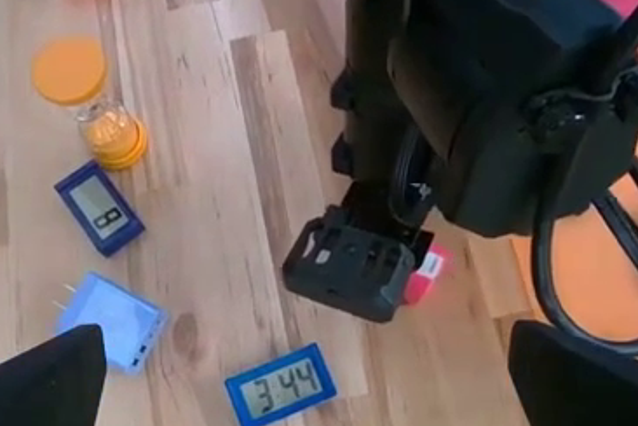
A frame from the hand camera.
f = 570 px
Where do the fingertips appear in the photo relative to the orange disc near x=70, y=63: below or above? below
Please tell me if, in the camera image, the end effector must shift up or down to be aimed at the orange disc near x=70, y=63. up
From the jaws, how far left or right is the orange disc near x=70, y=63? left by 124 mm
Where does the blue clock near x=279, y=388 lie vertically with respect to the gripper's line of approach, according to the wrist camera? down by 149 mm
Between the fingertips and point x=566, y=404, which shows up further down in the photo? point x=566, y=404
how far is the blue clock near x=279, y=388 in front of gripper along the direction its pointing ~200 mm
